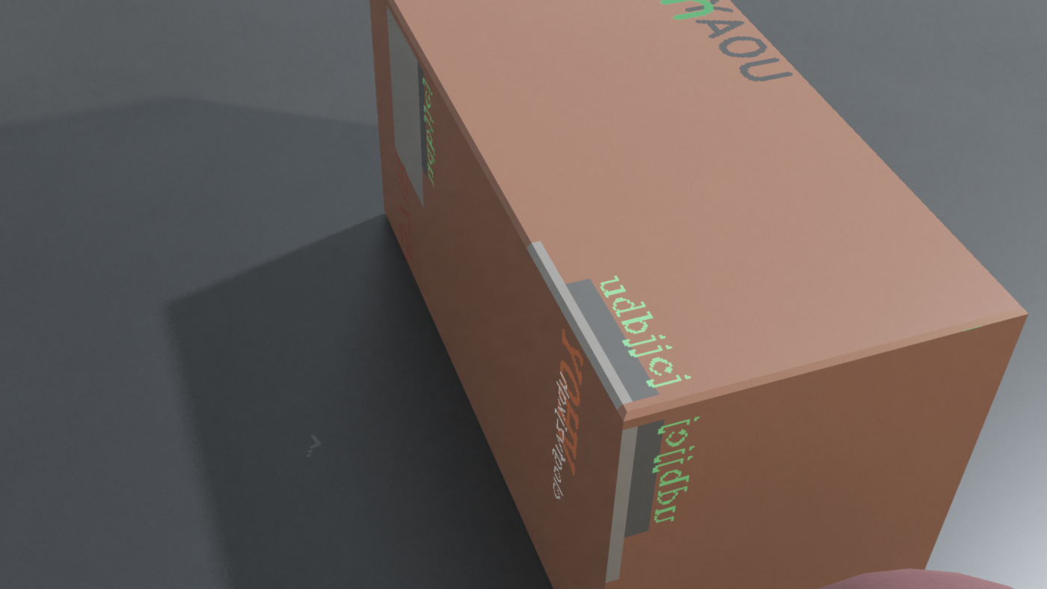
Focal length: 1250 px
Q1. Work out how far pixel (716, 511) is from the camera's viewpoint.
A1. 19 centimeters

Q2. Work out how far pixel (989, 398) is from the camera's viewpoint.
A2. 19 centimeters

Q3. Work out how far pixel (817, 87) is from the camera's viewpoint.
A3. 34 centimeters

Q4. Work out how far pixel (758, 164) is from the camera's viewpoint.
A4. 20 centimeters

